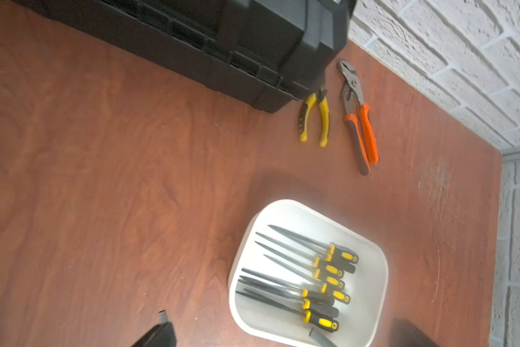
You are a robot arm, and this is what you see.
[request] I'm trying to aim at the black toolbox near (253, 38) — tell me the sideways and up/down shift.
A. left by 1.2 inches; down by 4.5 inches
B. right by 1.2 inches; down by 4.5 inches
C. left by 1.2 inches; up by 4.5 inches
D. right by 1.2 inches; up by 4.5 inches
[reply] C.
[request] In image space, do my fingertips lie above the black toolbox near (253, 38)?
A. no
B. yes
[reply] A.
